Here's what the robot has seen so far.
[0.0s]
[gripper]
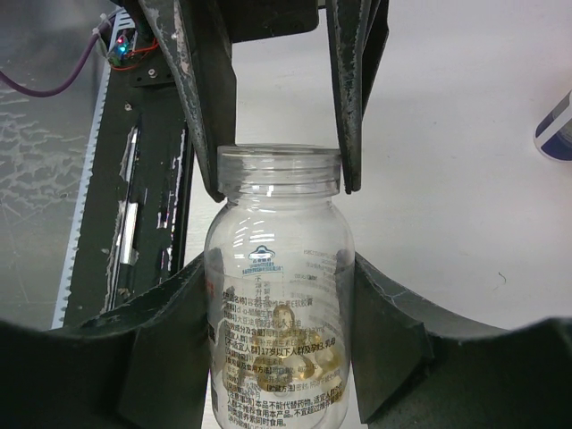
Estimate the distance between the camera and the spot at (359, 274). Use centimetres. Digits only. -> 11.4
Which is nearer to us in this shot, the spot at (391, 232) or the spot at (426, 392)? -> spot at (426, 392)
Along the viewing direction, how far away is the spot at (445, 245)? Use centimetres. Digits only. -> 32.6
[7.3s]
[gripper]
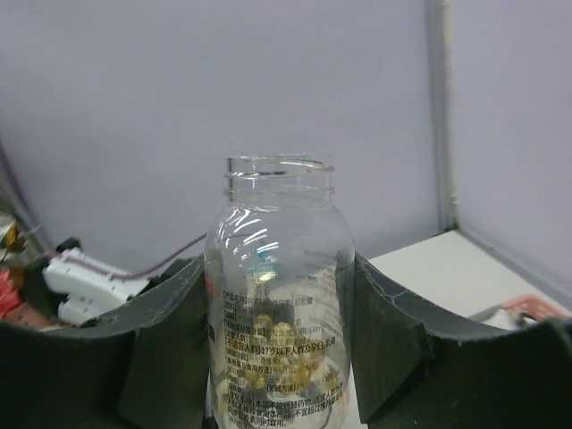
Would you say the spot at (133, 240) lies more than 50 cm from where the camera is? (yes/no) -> Yes
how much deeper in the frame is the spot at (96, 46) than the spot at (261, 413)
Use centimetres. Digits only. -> 57.5
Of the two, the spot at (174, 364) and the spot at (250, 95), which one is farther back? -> spot at (250, 95)
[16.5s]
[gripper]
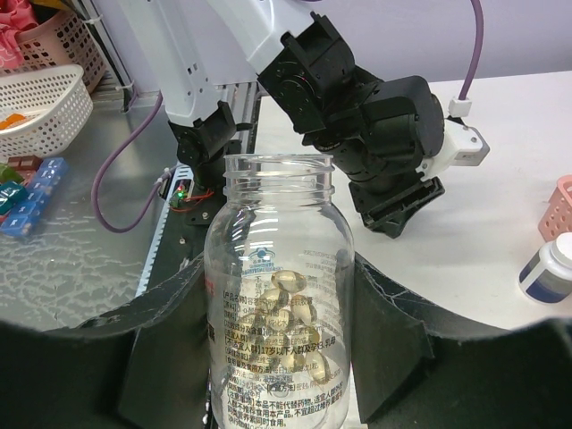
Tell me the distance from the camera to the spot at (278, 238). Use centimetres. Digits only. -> 10.1
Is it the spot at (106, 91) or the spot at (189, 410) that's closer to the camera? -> spot at (189, 410)
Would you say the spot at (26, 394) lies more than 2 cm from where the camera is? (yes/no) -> Yes
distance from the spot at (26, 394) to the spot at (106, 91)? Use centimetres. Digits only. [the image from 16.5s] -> 95.9
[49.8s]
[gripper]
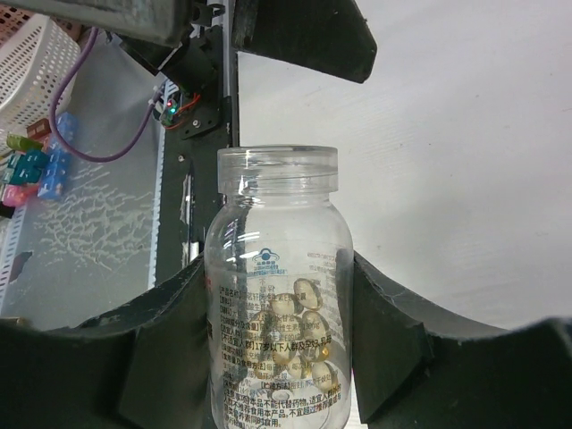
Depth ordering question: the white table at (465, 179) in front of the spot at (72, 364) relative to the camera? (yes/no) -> No
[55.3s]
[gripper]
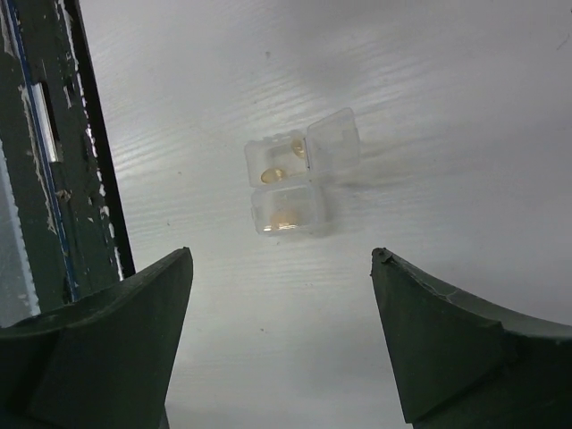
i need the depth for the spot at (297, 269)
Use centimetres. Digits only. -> 22.7
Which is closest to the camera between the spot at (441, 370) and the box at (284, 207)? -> spot at (441, 370)
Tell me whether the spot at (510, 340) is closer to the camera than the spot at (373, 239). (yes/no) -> Yes
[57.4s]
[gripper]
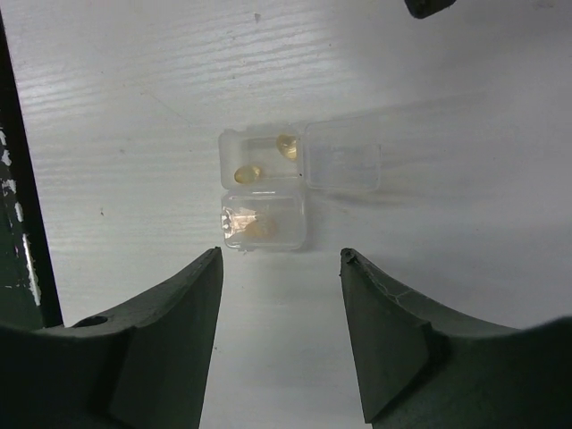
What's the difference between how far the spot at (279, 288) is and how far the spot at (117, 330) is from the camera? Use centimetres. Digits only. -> 12.6
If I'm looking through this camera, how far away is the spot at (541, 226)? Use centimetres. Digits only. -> 16.0
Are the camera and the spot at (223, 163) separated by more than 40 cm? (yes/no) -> No
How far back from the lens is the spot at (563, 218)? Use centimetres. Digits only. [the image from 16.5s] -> 41.7
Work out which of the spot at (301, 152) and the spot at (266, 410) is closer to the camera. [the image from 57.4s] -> spot at (301, 152)
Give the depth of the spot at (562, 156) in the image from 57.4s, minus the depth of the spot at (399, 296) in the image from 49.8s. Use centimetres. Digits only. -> 6.1
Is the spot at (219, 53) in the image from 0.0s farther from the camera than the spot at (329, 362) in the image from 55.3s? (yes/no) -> No
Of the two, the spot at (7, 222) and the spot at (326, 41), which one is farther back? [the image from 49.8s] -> spot at (7, 222)
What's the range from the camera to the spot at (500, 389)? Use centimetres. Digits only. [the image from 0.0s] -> 4.6
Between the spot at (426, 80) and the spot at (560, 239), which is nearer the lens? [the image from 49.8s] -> spot at (560, 239)
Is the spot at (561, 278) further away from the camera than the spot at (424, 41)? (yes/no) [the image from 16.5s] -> No
